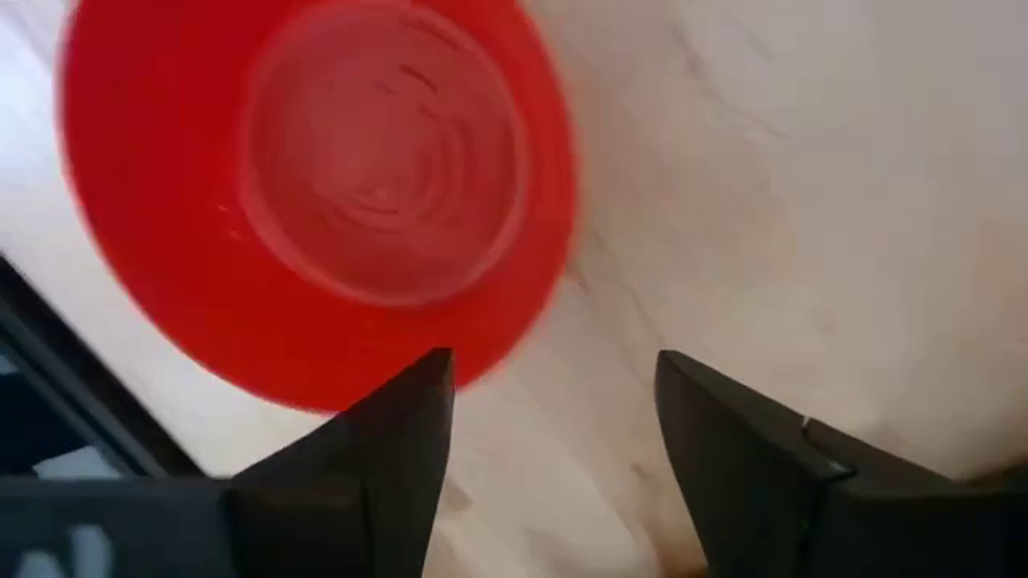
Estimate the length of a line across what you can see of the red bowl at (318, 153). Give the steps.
Real size ≈ 12.6 cm
Edge pixels: (82, 205), (574, 205)
Size in pixels = 574 − 82 = 492 px
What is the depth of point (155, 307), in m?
0.137
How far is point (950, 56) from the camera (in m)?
0.128
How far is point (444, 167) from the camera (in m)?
0.153
